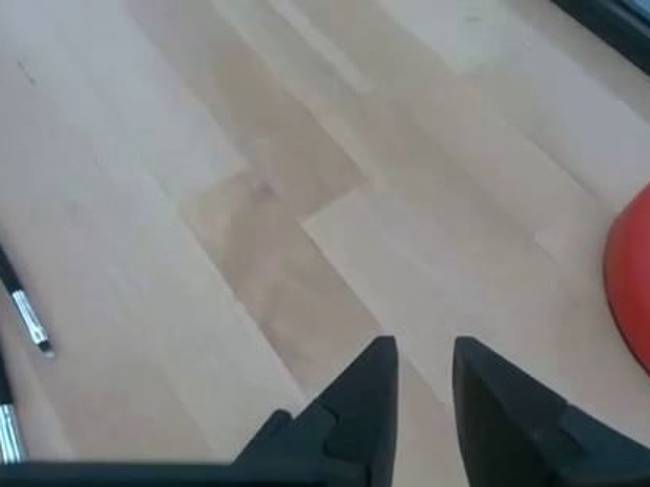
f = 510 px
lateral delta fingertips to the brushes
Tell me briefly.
Roughly 7.7 in to the left for the brushes.
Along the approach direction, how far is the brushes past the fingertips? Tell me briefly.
Roughly 5.4 in ahead of the tips.
